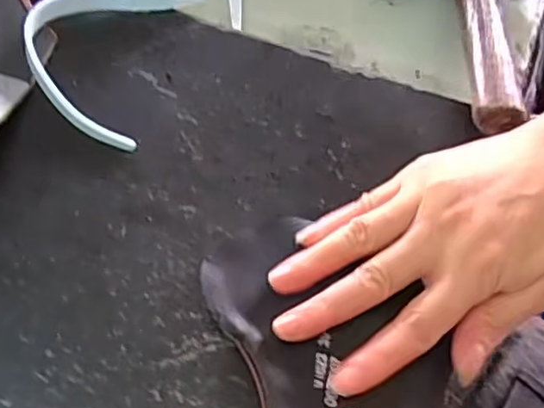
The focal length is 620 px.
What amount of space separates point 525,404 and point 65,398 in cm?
28.8

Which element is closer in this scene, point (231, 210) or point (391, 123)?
point (231, 210)

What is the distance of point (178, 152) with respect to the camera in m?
0.317

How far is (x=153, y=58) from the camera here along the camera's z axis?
0.350 m

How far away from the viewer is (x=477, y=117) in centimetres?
32.6

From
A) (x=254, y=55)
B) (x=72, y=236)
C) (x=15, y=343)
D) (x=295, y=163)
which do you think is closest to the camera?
(x=15, y=343)

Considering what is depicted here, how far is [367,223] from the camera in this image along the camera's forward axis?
280mm

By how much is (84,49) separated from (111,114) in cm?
5.3

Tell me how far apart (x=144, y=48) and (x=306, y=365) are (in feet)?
0.663

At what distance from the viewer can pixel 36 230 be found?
0.944 ft

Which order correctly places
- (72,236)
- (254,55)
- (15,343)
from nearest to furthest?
(15,343), (72,236), (254,55)

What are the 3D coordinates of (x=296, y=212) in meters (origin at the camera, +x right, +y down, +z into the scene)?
(0.011, 0.004, 0.305)

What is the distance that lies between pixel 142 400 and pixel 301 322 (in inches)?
2.97

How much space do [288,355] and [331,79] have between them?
0.536ft

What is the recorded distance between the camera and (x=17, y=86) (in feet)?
1.068

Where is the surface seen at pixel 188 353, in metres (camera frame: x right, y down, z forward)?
(-0.037, 0.065, 0.263)

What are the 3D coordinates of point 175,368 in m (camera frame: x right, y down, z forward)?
(-0.042, 0.071, 0.260)

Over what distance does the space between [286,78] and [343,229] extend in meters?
0.108

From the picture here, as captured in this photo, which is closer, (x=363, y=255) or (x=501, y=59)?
(x=363, y=255)

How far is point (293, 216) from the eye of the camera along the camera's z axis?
303mm

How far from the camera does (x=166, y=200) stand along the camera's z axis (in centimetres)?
30.3

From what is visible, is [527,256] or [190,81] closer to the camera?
[527,256]

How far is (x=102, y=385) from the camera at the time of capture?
0.253 m
